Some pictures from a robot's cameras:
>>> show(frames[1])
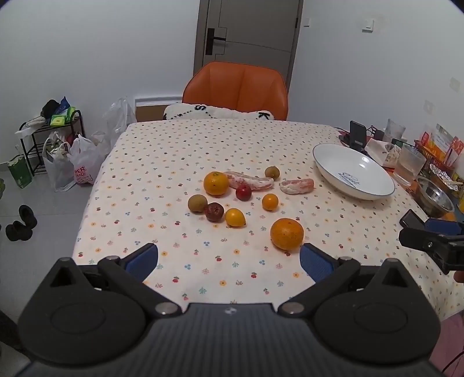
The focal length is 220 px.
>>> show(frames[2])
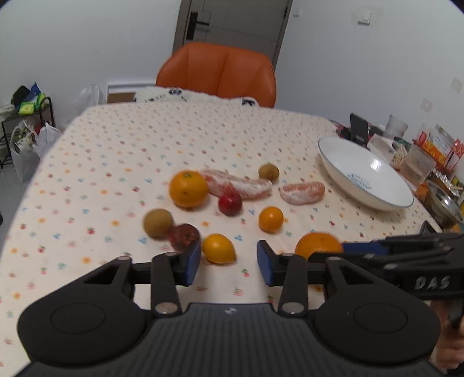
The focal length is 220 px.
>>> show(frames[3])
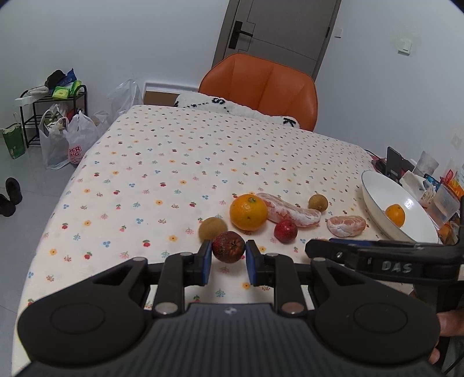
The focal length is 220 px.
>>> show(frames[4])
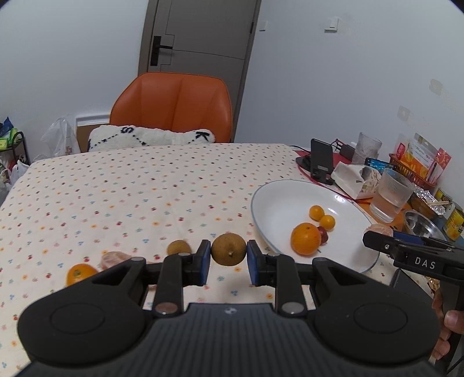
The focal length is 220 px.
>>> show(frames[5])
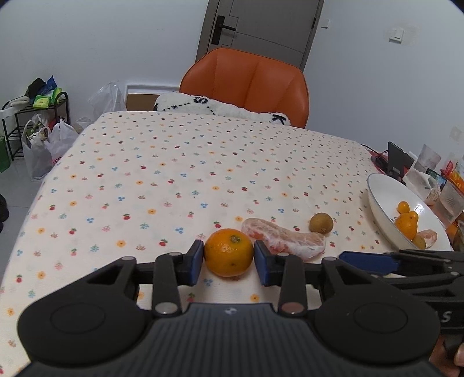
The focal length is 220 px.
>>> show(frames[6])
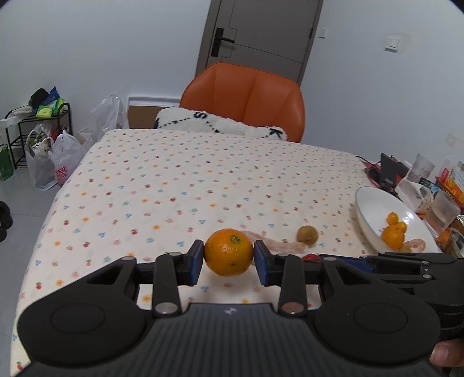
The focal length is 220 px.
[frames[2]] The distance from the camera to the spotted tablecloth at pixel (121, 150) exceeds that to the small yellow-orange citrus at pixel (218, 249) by 4.4 inches.
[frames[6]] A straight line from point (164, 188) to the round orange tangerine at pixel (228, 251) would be 7.0 inches long.
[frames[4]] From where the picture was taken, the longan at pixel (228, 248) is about 5.6 inches away.
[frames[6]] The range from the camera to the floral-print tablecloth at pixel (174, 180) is 12.2 inches.
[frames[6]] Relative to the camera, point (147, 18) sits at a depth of 41.7 inches.
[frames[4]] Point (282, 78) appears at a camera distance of 49.6 inches.
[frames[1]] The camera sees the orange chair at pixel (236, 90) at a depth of 36.2 inches.
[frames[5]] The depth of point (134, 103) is 53.2 inches.
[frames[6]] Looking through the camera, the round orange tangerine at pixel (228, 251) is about 5.6 inches away.
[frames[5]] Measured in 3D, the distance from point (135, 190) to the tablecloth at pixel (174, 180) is 1.9 inches.
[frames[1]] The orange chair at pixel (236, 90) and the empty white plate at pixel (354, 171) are 27.0 inches apart.
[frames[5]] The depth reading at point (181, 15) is 42.7 inches.
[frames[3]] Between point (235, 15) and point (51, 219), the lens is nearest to point (51, 219).
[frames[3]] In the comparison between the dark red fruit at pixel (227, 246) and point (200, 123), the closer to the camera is the dark red fruit at pixel (227, 246).
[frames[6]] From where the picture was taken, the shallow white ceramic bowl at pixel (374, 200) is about 13.7 inches away.
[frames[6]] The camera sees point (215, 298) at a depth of 7.0 inches.
